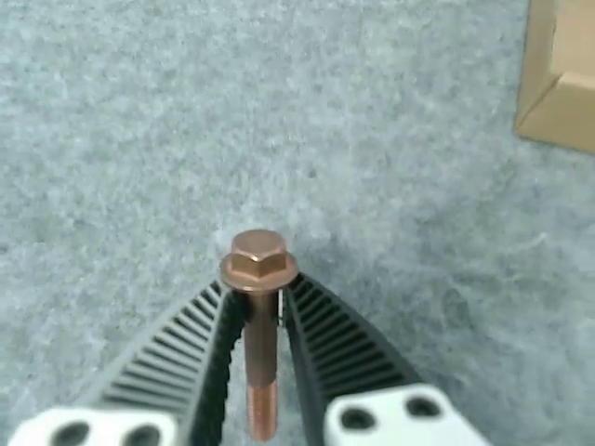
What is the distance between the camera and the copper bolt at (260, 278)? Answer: 0.115 m
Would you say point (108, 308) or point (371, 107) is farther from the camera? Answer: point (371, 107)
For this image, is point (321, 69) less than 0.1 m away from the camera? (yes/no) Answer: no
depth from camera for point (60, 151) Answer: 0.210 m
